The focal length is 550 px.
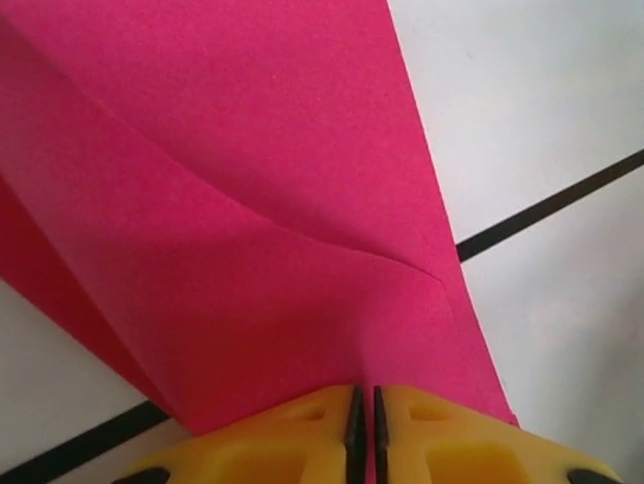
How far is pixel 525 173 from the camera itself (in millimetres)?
118

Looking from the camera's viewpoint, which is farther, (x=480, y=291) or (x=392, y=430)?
(x=480, y=291)

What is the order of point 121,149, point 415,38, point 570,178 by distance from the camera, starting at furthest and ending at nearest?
point 570,178 → point 415,38 → point 121,149

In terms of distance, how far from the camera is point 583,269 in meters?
0.127

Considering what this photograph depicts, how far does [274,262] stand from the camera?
0.083m

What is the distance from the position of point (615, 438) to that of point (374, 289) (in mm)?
85

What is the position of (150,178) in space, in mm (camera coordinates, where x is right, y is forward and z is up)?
(-23, 74, 8)

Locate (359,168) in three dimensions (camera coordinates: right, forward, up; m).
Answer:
(0.006, 0.093, 0.012)

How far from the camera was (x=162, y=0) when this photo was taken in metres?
0.078

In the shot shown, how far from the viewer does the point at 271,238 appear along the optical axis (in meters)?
0.083

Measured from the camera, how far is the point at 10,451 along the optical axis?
75mm

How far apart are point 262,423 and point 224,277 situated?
2.1cm

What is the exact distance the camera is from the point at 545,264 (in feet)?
0.397

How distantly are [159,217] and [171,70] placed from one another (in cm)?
2.1

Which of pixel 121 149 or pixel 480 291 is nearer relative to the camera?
pixel 121 149

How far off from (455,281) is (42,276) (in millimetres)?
69

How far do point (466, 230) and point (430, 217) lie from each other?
0.043ft

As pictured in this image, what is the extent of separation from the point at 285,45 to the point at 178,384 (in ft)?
0.177

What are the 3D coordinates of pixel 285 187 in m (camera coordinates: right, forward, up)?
(-0.006, 0.087, 0.009)

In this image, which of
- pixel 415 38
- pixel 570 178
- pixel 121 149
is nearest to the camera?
pixel 121 149

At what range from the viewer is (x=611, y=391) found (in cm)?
13.2

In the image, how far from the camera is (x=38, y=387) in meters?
0.076

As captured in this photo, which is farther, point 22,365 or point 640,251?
point 640,251
